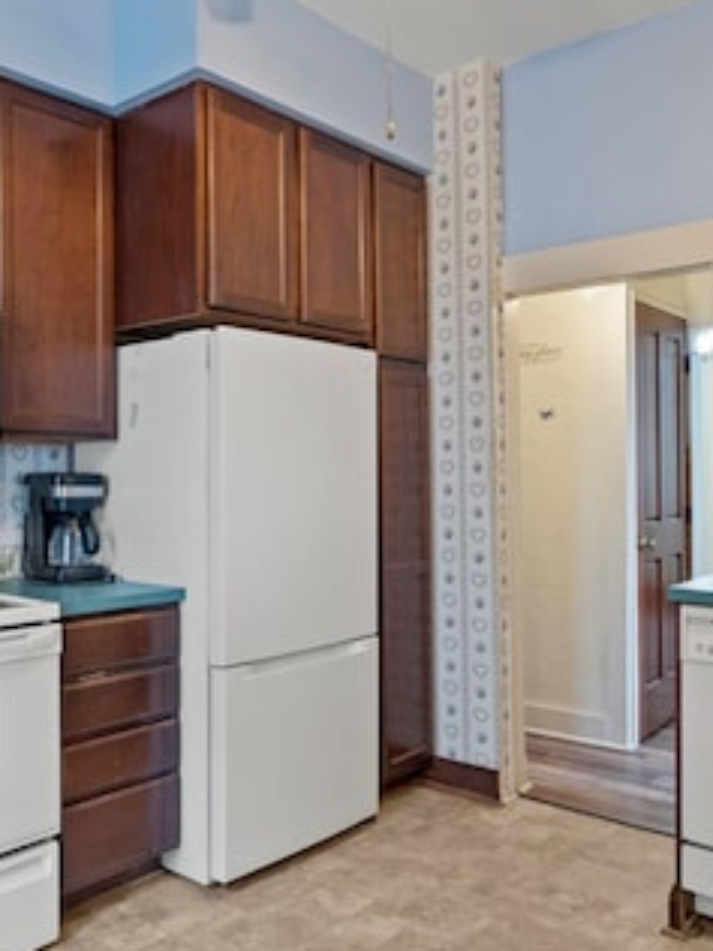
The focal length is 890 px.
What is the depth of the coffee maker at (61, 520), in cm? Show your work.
Edges: (66, 471), (66, 583)
Real span ≈ 36.1 cm
Span in pixels = 583 − 471 = 112 px
Distance from the camera = focal length × real span / span in pixels = 890 × 36.1 / 112 = 286.9 cm
